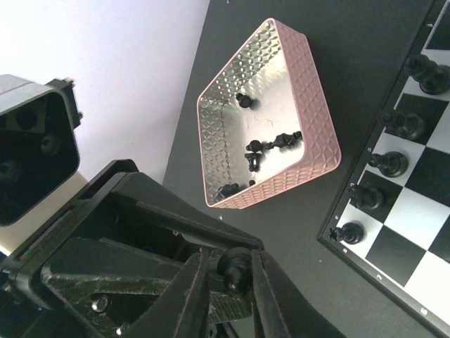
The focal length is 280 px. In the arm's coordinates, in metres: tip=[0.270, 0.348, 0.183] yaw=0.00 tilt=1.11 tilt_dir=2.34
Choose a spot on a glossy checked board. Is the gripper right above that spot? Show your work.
Glossy checked board: at (402, 253)
Going straight down, the gripper lands at: (243, 264)
Error right in the image ≈ -0.012 m, ignoring height (the point only appears right of the landing spot because of the viewpoint)
Error up in the image ≈ -0.002 m
Image right, in the arm's axes = (cos(yaw), sin(yaw)) = (cos(0.00), sin(0.00)) = (1.000, 0.000)
Image up, in the arm's axes = (-sin(yaw), cos(yaw)) = (0.000, 1.000)
Move = error right × image right + error up × image up = -0.012 × (1.000, 0.000) + (-0.002) × (0.000, 1.000) = (-0.012, -0.002) m
New position = tip + move = (0.270, 0.348) + (-0.012, -0.002) = (0.258, 0.346) m
Length of the move = √((-0.012)² + (-0.002)²) = 0.012 m
Lined up (within 0.02 m)? 0.012 < 0.02, so yes
